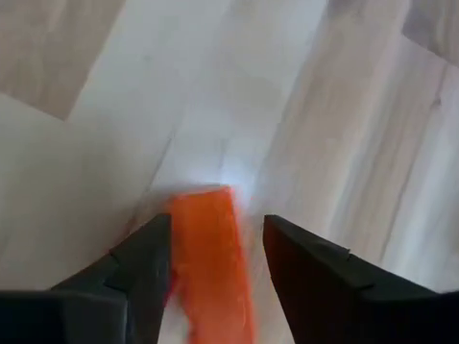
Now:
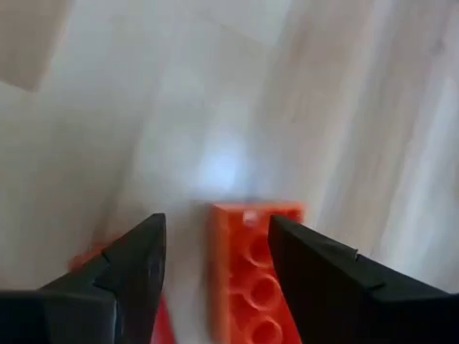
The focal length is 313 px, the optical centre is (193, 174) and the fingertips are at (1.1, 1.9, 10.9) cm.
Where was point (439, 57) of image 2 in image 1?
[435, 111]
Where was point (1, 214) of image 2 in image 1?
[24, 228]
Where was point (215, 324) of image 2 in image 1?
out of view
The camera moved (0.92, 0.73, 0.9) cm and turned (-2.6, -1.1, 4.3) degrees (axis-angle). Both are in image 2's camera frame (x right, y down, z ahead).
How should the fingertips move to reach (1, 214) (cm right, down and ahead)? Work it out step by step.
In image 1: (24, 228)
Lens distortion: small
Corrected for the turn = (24, 228) rotated by (2.6, 1.1, -4.3) degrees = (37, 225)
Parallax in x = 37 - 1 = 36 px
Pixels from centre = 37 - 193 = -156 px
Depth = (focal length * move right - pixels from centre * move ahead) / parallax = (313 * 0.92 - (-156) * 0.9) / 36 = (287.96 - (-140.4)) / 36 = 428.36 / 36 = 11.9 cm
Right of the camera = (x - centre x) * depth / focal length = (1 - 193) * 11.9 / 313 = -7.3 cm
Down from the camera = (y - centre y) * depth / focal length = (214 - 174) * 11.9 / 313 = 1.5 cm
Offset = (right, down, depth) - fingertips = (-7.3, 1.5, 11.9) - (1.1, 1.9, 10.9) = (-8.4, -0.4, 1.0) cm
Is that point where the fingertips would close? no
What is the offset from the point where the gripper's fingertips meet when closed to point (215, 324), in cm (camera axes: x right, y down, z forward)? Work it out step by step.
In image 1: out of view, so can't triangulate
Estimated depth: about 12.8 cm
Right of the camera = (x - centre x) * depth / focal length = (215 - 193) * 12.8 / 313 = 0.9 cm
Down from the camera = (y - centre y) * depth / focal length = (324 - 174) * 12.8 / 313 = 6.1 cm
Offset = (right, down, depth) - fingertips = (0.9, 6.1, 12.8) - (1.1, 1.9, 10.9) = (-0.2, 4.2, 1.9) cm
Is that point where the fingertips would close? no
